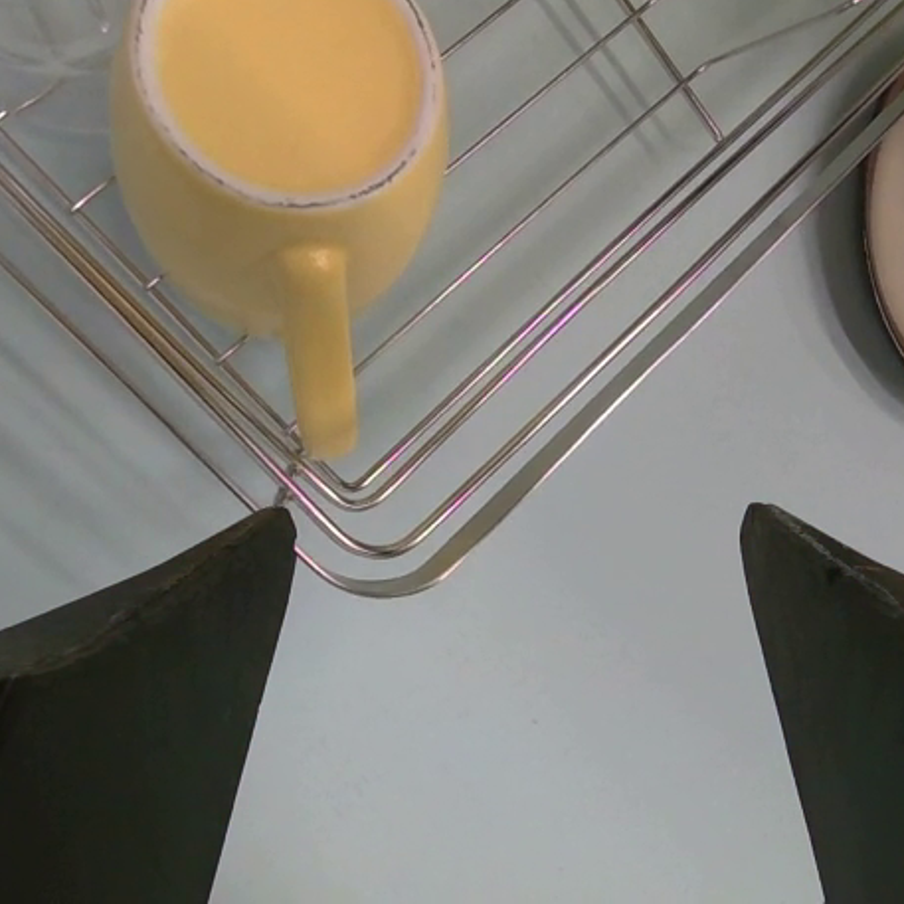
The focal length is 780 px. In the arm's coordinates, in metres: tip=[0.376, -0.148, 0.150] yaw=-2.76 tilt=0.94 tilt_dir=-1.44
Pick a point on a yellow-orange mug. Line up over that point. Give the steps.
Yellow-orange mug: at (271, 123)
Spot straight below the gripper: (395, 490)
Gap right in the image ≈ -0.045 m
Gap up in the image ≈ 0.078 m
Image right, in the arm's axes = (cos(yaw), sin(yaw)) = (cos(-2.76), sin(-2.76)) = (-0.928, -0.372)
Image up, in the arm's axes = (-sin(yaw), cos(yaw)) = (0.372, -0.928)
Move = gap right × image right + gap up × image up = -0.045 × (-0.928, -0.372) + 0.078 × (0.372, -0.928) = (0.071, -0.056) m
Goal = tip + move = (0.376, -0.148) + (0.071, -0.056) = (0.447, -0.204) m
Length of the move = √(0.071² + (-0.056)²) = 0.090 m
Lined up before moving (within 0.02 m)? 0.090 ≥ 0.02, so no
